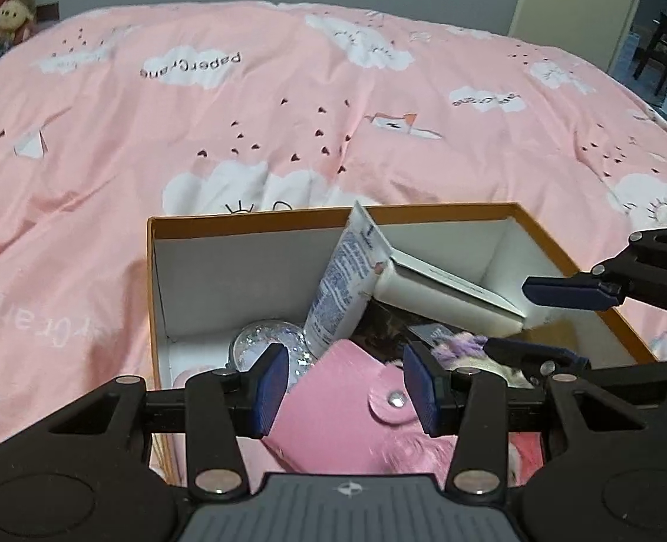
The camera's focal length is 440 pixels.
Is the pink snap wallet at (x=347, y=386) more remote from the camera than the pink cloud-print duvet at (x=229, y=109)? No.
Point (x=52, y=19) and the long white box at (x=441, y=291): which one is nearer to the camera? The long white box at (x=441, y=291).
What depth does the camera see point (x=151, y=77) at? 22.9 in.
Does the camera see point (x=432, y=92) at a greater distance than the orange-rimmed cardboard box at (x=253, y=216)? Yes.
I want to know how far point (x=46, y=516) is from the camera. 1.8 in.
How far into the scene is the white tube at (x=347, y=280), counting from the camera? 11.4 in.
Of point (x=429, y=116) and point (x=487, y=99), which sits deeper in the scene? Point (x=487, y=99).
